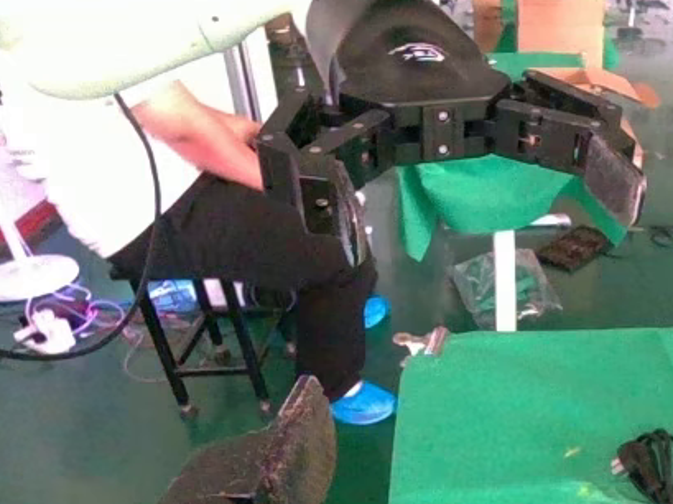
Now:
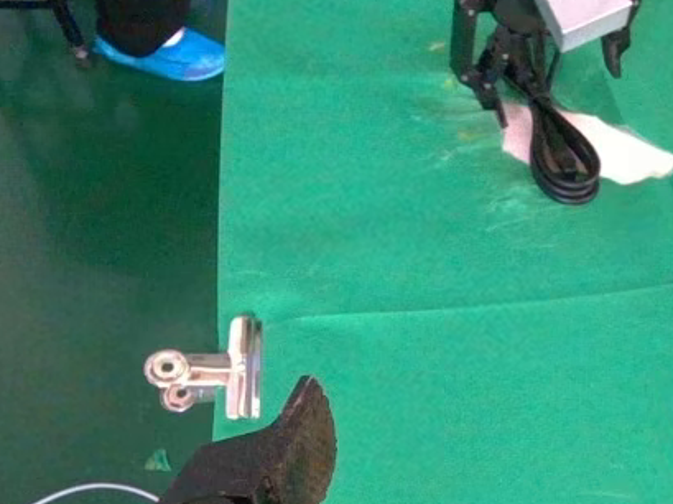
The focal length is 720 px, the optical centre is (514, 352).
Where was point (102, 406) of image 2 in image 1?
out of view
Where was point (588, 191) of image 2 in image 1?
out of view
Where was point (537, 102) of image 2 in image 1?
out of view
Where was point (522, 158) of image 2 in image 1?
out of view
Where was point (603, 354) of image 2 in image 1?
out of view
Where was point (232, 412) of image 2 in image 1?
out of view
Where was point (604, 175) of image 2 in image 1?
out of view
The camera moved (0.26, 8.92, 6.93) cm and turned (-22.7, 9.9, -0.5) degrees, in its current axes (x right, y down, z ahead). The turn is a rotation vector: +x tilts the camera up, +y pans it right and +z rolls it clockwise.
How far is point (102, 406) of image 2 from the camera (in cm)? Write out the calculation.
In image 1: out of view, so can't triangulate
Estimated depth ≈ 120.2 cm
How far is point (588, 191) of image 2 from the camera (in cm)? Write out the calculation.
In image 1: out of view, so can't triangulate
Estimated depth ≈ 57.1 cm
